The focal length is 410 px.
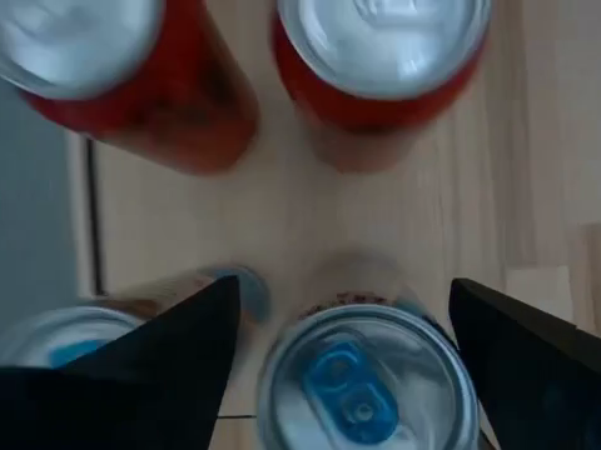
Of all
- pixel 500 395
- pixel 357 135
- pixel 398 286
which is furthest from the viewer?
pixel 398 286

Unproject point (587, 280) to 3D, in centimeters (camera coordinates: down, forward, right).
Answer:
(3.6, 25.3, 18.8)

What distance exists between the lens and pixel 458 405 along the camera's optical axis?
8.6cm

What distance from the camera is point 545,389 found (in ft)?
0.23

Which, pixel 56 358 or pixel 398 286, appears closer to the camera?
pixel 56 358

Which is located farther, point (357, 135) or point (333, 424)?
point (357, 135)

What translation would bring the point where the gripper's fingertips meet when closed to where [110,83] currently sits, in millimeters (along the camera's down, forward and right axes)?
(-58, 2, -66)

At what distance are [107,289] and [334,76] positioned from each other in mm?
196

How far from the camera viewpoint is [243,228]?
0.751 ft

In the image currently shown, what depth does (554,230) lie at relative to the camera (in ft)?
0.84

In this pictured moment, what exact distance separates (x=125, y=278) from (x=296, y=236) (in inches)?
3.95

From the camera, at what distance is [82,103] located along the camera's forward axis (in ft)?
0.37

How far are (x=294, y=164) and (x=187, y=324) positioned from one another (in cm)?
16.3

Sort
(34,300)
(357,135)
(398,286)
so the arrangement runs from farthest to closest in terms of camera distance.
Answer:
(34,300), (398,286), (357,135)

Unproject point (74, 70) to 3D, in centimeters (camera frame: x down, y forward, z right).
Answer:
(-4.1, 11.0, -6.0)

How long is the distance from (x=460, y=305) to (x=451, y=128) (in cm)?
19.1

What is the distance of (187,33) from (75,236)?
198mm

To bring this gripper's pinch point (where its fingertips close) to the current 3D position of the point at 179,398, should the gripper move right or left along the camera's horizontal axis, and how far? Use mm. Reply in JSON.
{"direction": "left", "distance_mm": 34}

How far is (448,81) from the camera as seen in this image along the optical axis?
0.344ft

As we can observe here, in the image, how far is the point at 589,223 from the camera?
0.25 meters

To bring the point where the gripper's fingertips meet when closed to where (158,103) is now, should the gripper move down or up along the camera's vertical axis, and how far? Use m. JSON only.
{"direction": "up", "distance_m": 0.057}

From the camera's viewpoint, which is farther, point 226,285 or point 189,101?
point 189,101

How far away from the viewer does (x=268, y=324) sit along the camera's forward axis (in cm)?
22.7

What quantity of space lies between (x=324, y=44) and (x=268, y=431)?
0.09 meters

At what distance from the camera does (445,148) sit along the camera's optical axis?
26.3 centimetres

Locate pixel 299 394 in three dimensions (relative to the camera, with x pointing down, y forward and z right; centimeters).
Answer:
(3.8, 9.1, 0.0)

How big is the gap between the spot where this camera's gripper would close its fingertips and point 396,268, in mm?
119
